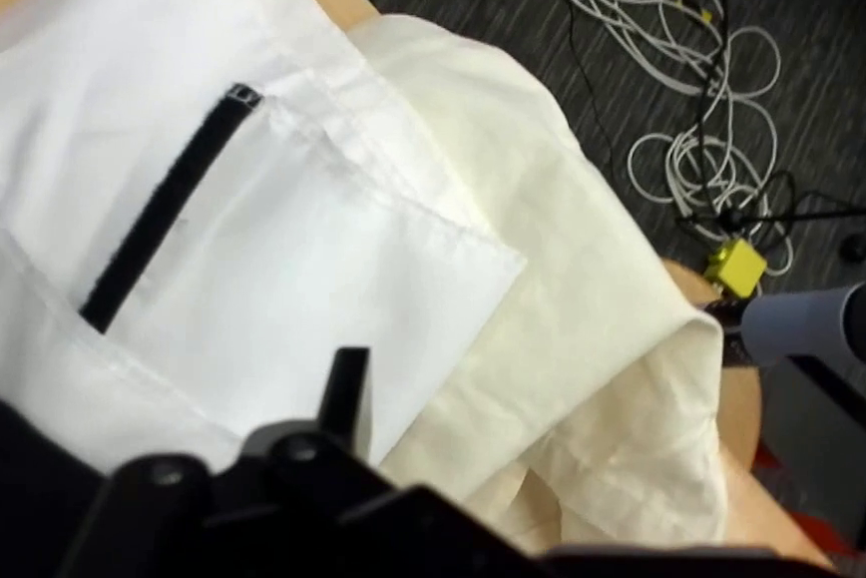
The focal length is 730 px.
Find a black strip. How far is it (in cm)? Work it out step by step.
Position in the image: (238, 102)
Edge pixels: (88, 322), (247, 86)
Apparent size = sqrt((247 - 88)^2 + (322 - 86)^2) = 285 px
True size: about 9.3 cm
Depth = focal length * true size / apparent size = 730 * 9.3 / 285 = 23.8 cm
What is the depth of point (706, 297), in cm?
85.6
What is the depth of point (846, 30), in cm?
177.8
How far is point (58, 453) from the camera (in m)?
0.230
